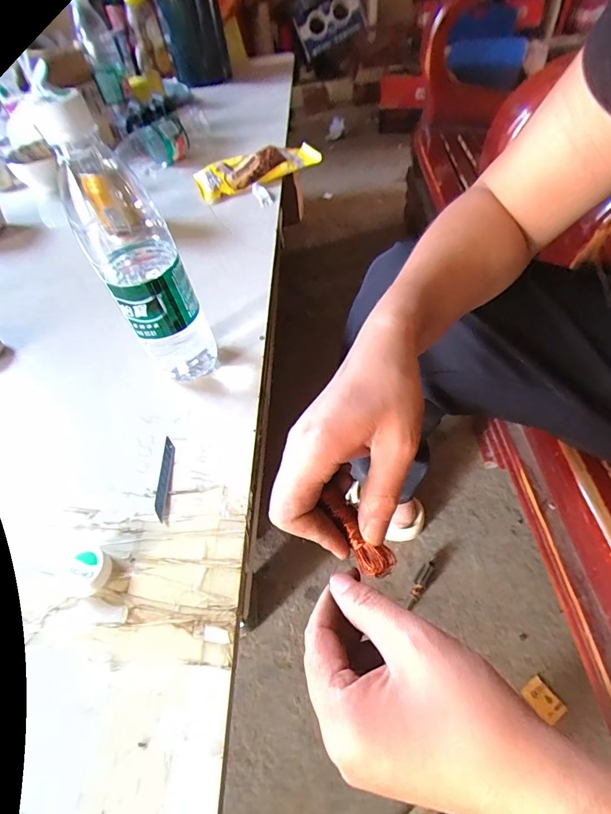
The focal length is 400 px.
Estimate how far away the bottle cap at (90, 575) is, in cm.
28.5
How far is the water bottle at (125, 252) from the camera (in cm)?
33.3
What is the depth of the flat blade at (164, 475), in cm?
33.5
